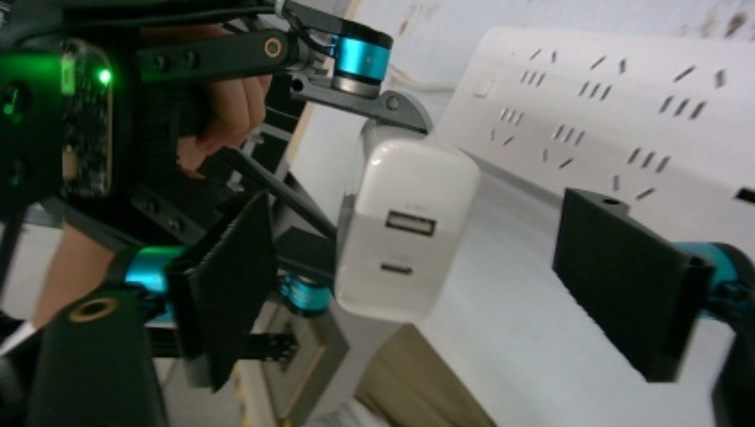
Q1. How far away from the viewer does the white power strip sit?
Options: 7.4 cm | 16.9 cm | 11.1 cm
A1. 16.9 cm

